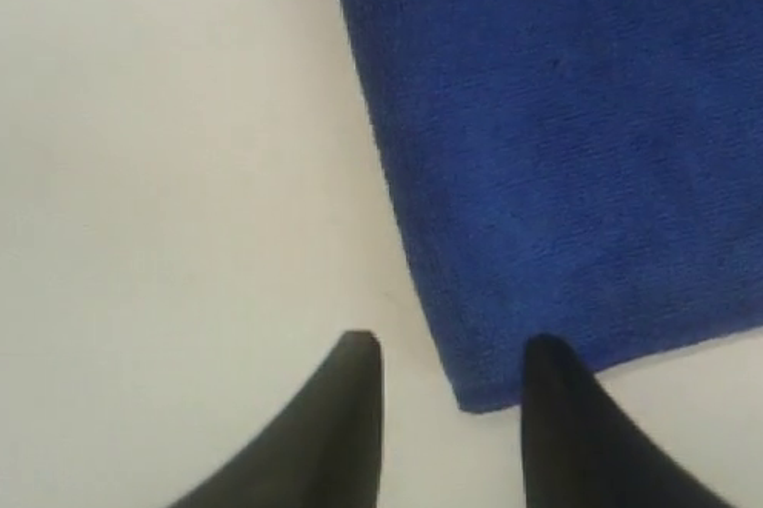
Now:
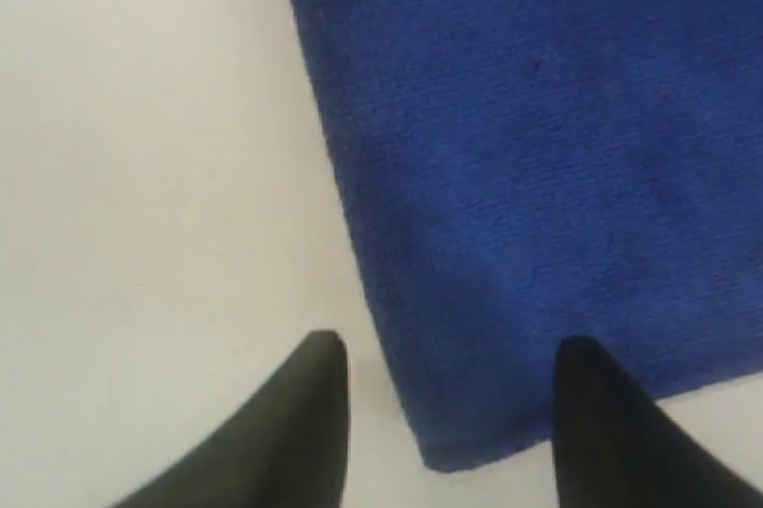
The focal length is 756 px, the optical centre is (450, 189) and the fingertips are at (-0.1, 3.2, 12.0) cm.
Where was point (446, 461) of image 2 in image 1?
[478, 403]
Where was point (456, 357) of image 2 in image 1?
[487, 314]
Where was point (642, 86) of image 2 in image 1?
[646, 80]
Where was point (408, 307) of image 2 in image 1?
[446, 272]
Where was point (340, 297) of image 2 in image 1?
[387, 265]
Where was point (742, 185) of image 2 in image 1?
[734, 165]
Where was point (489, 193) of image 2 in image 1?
[515, 173]
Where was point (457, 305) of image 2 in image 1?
[488, 269]
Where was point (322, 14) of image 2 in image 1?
[370, 23]
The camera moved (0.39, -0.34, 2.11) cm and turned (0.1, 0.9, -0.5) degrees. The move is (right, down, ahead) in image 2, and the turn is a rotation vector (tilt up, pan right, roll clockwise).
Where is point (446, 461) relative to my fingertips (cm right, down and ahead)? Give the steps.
Match in image 1: (478, 403)
Lens distortion: small
Without the rotation = (478, 403) rotated by (-0.1, -0.9, 0.5) degrees = (464, 405)
Parallax in y = 405 - 461 = -56 px
Pixels from centre = 405 - 189 = 216 px
Depth = (focal length * move down - pixels from centre * move ahead) / parallax = (756 * (-0.34) - 216 * 2.11) / (-56) = (-257.04 - 455.76) / (-56) = -712.8 / (-56) = 12.7 cm
Right of the camera = (x - centre x) * depth / focal length = (446 - 450) * 12.7 / 756 = -0.1 cm
Down from the camera = (y - centre y) * depth / focal length = (461 - 189) * 12.7 / 756 = 4.6 cm
Offset = (right, down, depth) - fingertips = (-0.1, 4.6, 12.7) - (-0.1, 3.2, 12.0) = (0.0, 1.4, 0.7) cm
Between the fingers? maybe
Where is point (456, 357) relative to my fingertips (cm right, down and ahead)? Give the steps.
Match in image 1: (487, 314)
Lens distortion: small
Without the rotation = (487, 314) rotated by (-0.1, -0.9, 0.5) degrees = (474, 316)
Parallax in y = 316 - 357 = -41 px
Pixels from centre = 316 - 189 = 127 px
Depth = (focal length * move down - pixels from centre * move ahead) / parallax = (756 * (-0.34) - 127 * 2.11) / (-41) = (-257.04 - 267.97) / (-41) = -525.01 / (-41) = 12.8 cm
Right of the camera = (x - centre x) * depth / focal length = (456 - 450) * 12.8 / 756 = 0.1 cm
Down from the camera = (y - centre y) * depth / focal length = (357 - 189) * 12.8 / 756 = 2.8 cm
Offset = (right, down, depth) - fingertips = (0.1, 2.8, 12.8) - (-0.1, 3.2, 12.0) = (0.2, -0.4, 0.8) cm
Between the fingers? maybe
